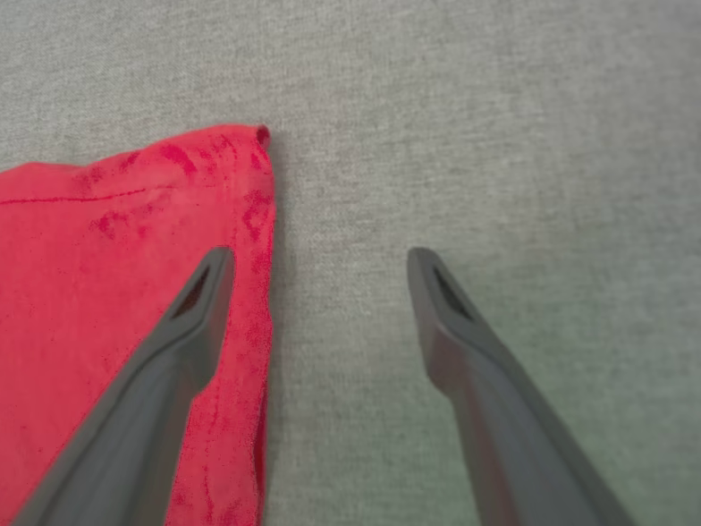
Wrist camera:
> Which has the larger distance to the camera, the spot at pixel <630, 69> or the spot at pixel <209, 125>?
The spot at pixel <209, 125>.
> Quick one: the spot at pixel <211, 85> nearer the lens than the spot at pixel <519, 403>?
No.
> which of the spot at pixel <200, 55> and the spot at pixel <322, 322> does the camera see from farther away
The spot at pixel <200, 55>.
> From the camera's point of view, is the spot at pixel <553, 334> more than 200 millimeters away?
No.
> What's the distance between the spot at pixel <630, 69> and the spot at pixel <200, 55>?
Roughly 135 millimeters.
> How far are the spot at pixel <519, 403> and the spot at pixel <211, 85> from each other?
Roughly 134 millimeters.
